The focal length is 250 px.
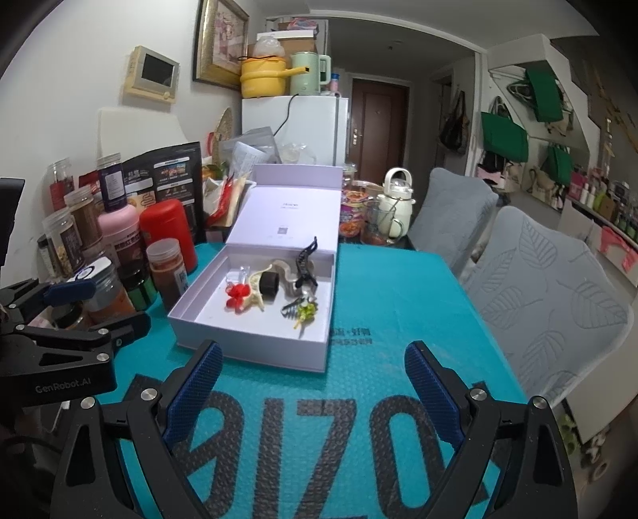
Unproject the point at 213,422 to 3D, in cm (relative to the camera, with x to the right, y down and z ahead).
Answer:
(-11.6, 17.4, 23.0)

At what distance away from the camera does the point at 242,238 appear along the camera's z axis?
480mm

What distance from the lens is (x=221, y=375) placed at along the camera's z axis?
28.8 cm

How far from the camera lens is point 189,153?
469 millimetres

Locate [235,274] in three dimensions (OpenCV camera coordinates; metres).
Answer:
(-0.157, 0.004, 0.477)

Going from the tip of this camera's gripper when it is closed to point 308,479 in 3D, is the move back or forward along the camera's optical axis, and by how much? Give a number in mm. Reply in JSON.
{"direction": "forward", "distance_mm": 54}

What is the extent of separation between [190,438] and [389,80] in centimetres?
429.6

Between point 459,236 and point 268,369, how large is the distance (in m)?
0.72

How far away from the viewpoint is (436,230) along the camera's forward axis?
0.85 m

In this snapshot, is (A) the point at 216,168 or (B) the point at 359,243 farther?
(A) the point at 216,168

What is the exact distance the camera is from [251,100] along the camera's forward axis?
36.80 inches

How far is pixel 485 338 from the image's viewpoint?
337 mm

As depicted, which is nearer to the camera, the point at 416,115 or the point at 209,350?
the point at 209,350

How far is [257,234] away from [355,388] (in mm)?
345

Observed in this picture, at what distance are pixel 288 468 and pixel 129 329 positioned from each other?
7.96 inches

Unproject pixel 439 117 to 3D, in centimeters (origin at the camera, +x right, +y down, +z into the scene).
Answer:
(159.6, -196.6, 236.9)

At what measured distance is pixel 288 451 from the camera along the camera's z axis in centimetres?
21.0

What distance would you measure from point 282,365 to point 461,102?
2504 millimetres

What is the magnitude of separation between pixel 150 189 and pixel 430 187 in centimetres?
102.5

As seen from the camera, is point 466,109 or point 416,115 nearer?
point 466,109

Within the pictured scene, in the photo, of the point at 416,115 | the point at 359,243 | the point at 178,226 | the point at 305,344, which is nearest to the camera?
the point at 305,344

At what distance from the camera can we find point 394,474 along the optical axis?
18.4cm

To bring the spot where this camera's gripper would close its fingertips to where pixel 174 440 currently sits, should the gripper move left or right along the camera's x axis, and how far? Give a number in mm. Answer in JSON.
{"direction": "left", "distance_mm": 49}

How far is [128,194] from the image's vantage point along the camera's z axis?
410 mm

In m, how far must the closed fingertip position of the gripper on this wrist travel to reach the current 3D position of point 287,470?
0.18

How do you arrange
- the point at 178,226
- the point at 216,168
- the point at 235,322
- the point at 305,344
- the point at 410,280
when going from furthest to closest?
the point at 216,168 > the point at 410,280 > the point at 178,226 > the point at 235,322 > the point at 305,344

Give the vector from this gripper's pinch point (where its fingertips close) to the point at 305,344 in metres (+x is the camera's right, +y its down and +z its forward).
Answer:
(-0.011, 0.048, 0.150)
